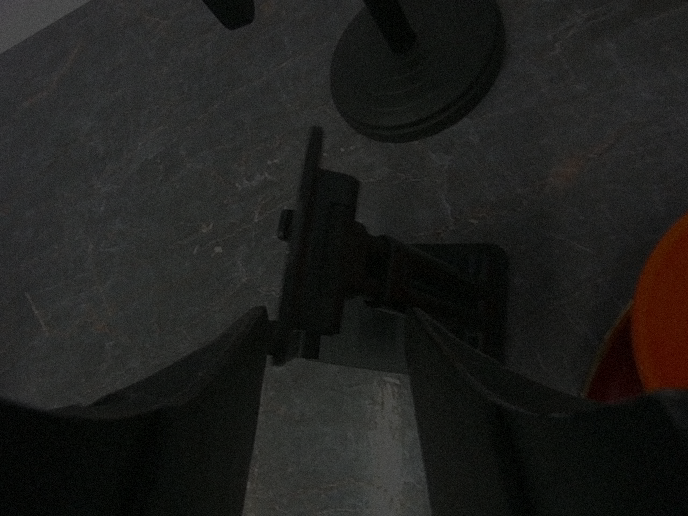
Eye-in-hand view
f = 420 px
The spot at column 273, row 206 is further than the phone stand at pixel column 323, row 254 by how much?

6.5 in

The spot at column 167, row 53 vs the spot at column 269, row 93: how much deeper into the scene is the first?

3.1 in

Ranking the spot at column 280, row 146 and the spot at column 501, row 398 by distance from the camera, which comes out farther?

The spot at column 280, row 146

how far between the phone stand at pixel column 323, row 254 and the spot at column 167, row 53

14.8 in

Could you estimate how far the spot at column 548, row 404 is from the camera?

2.6 in

